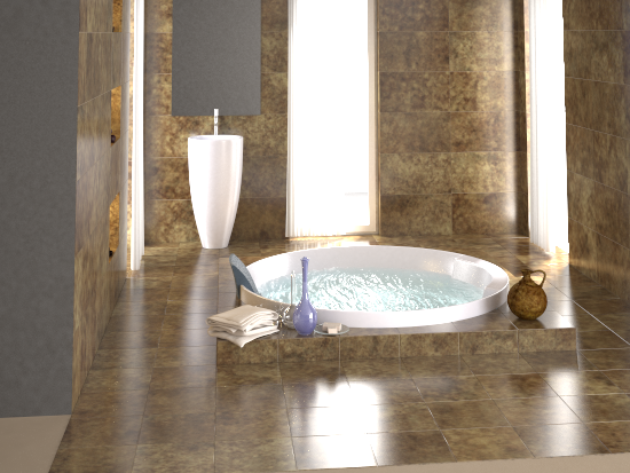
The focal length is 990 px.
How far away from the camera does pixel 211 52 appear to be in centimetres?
856

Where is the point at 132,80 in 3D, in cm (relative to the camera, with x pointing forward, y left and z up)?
(836, 154, 127)

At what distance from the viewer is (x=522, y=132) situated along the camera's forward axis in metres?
8.87

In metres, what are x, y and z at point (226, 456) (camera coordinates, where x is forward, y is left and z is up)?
(4.63, 0.37, -0.88)

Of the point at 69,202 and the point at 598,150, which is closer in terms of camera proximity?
the point at 69,202

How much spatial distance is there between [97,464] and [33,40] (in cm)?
188

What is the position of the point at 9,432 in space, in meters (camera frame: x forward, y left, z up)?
(4.91, 1.37, -0.83)

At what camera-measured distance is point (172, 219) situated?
882 centimetres

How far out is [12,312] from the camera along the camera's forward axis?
4985mm

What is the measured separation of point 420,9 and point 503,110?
1.17 m

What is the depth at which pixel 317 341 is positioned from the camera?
19.0 ft

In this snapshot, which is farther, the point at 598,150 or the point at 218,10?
the point at 218,10

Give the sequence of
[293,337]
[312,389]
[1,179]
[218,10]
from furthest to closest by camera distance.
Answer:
1. [218,10]
2. [293,337]
3. [312,389]
4. [1,179]

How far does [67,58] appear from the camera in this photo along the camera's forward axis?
477 centimetres

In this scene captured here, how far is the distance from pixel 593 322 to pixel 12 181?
11.9ft

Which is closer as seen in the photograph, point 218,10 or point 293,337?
point 293,337

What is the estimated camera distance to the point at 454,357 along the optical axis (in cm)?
583

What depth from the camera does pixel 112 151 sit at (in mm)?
6434

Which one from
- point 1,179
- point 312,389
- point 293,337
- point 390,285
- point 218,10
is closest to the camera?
point 1,179

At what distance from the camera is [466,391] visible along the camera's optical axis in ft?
17.5

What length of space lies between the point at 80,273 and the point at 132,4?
3.70 m

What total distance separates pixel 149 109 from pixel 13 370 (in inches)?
155

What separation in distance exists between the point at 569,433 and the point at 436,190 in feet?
14.3
